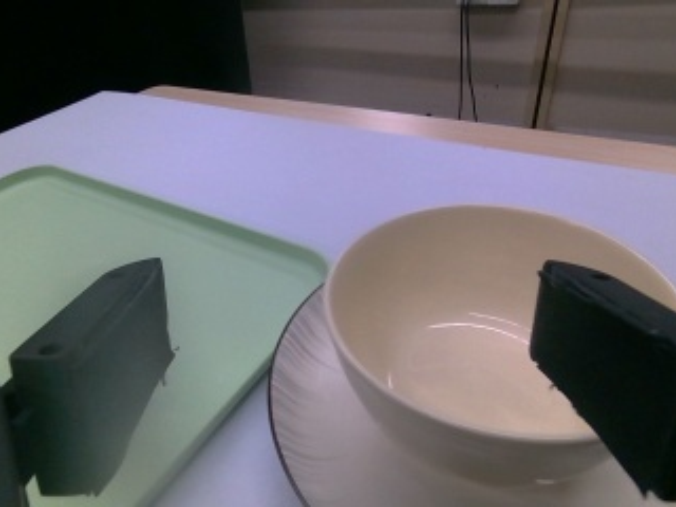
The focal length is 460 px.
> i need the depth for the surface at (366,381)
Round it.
The camera sees the surface at (366,381) at a depth of 14 cm.
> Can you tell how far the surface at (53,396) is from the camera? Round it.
The estimated depth of the surface at (53,396) from the camera is 6 cm.
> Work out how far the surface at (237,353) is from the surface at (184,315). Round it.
The vector from the surface at (237,353) to the surface at (184,315) has a length of 5 cm.
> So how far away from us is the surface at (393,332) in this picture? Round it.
The distance between the lens and the surface at (393,332) is 22 cm.
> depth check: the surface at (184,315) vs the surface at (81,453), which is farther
Comparing how far the surface at (184,315) and the surface at (81,453) are from the camera, the farther is the surface at (184,315).
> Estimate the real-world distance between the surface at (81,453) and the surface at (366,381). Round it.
In the real scene, the surface at (81,453) and the surface at (366,381) are separated by 9 cm, point to point.
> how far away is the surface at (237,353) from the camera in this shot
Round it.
The camera sees the surface at (237,353) at a depth of 24 cm.
